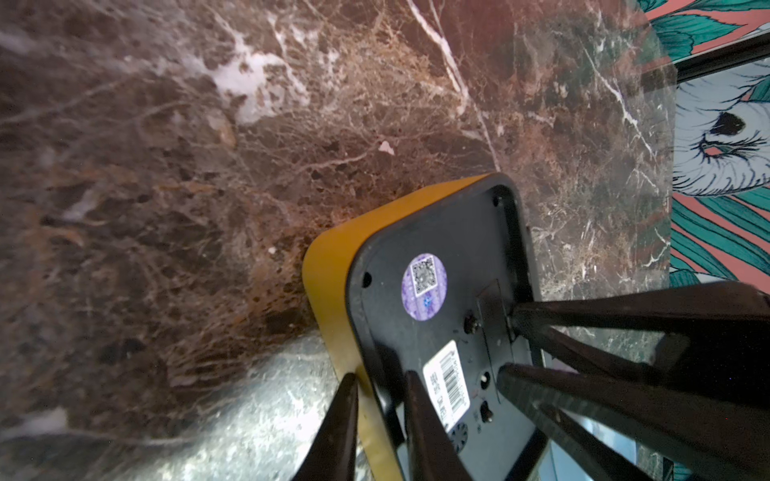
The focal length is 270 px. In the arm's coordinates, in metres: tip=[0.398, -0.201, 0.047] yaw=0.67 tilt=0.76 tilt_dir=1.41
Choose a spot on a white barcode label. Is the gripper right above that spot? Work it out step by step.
White barcode label: pixel (442, 369)
Spot straight below the gripper: (378, 386)
Error right in the picture ≈ 0.028 m
Error up in the picture ≈ 0.000 m
Picture right, in the arm's axes = (cos(yaw), sin(yaw)) = (cos(0.67), sin(0.67)) = (0.784, 0.621)
Picture up, in the arm's axes = (-sin(yaw), cos(yaw)) = (-0.621, 0.784)
Move = error right * picture right + error up * picture up = 0.028 * (0.784, 0.621) + 0.000 * (-0.621, 0.784) = (0.022, 0.017) m
New position = tip + move = (0.398, -0.201) + (0.022, 0.017) = (0.420, -0.184) m
Length of the move = sqrt(0.022^2 + 0.017^2) = 0.028 m
Lined up (within 0.02 m)? 0.028 >= 0.02, so no
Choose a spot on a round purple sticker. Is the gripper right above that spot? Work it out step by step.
Round purple sticker: pixel (423, 283)
Spot straight below the gripper: (378, 386)
Error right in the picture ≈ 0.017 m
Error up in the picture ≈ 0.033 m
Picture right, in the arm's axes = (cos(yaw), sin(yaw)) = (cos(0.67), sin(0.67)) = (0.784, 0.621)
Picture up, in the arm's axes = (-sin(yaw), cos(yaw)) = (-0.621, 0.784)
Move = error right * picture right + error up * picture up = 0.017 * (0.784, 0.621) + 0.033 * (-0.621, 0.784) = (-0.007, 0.036) m
New position = tip + move = (0.398, -0.201) + (-0.007, 0.036) = (0.391, -0.165) m
Length of the move = sqrt((-0.007)^2 + 0.036^2) = 0.037 m
Lined up (within 0.02 m)? 0.037 >= 0.02, so no
